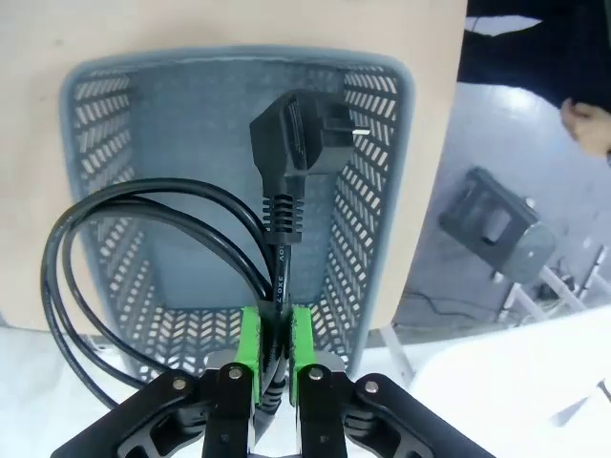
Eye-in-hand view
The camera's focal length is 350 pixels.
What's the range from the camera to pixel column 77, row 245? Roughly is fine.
341 mm

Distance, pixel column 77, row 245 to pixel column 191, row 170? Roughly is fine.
170 mm

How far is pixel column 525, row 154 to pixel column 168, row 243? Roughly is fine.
1606 mm

